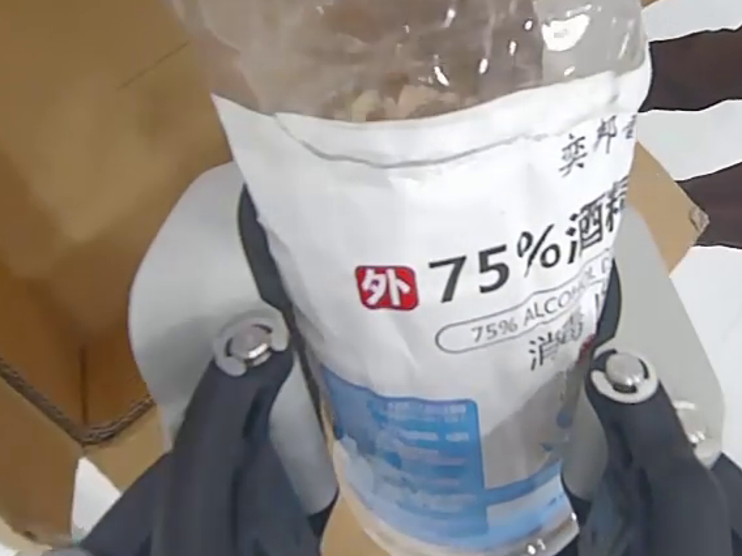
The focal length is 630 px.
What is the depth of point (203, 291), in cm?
10.0
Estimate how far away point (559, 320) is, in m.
0.09
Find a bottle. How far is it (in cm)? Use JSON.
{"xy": [421, 47], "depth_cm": 6.5}
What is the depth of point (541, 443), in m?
0.11
